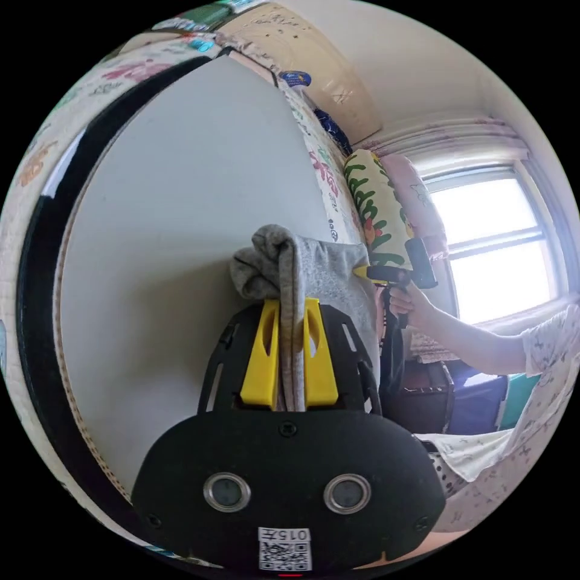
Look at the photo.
**Question:** Are the camera and point column 411, row 212 more than 400 millimetres apart?
**Answer:** yes

**Question:** What's the distance from my viewpoint to point column 225, row 231? Measure in mm. A rough figure will do. Spell it out.
**Answer:** two hundred five millimetres

**Question:** Is the distance from the camera to point column 231, row 166 greater than the distance to point column 410, row 204?
**Answer:** no

